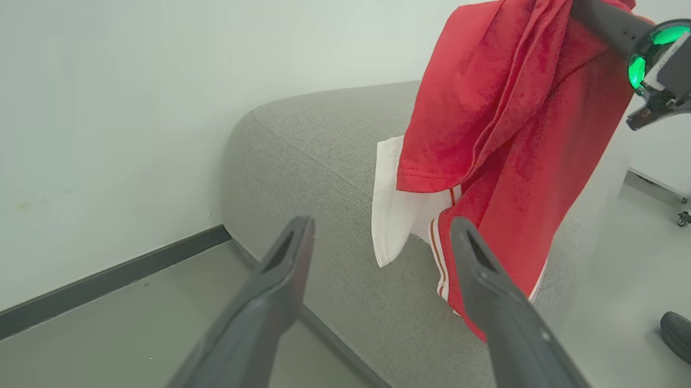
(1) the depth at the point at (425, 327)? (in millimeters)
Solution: 386
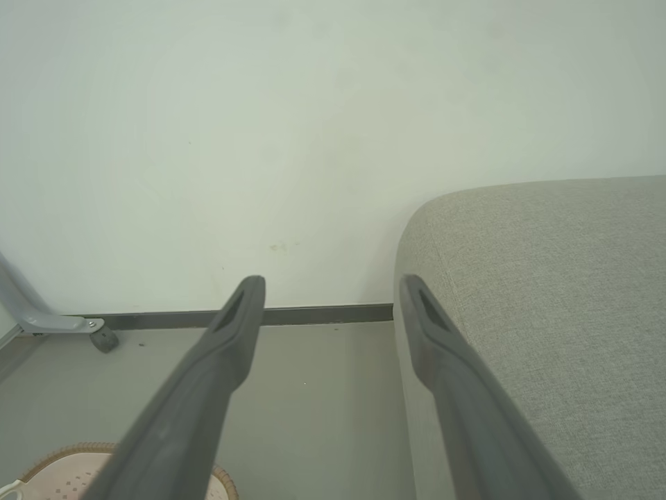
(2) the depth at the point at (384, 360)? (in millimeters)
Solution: 668
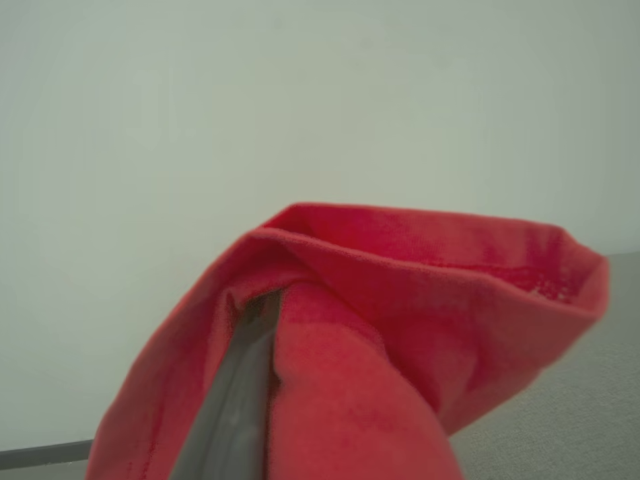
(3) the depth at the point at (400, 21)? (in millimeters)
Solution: 478
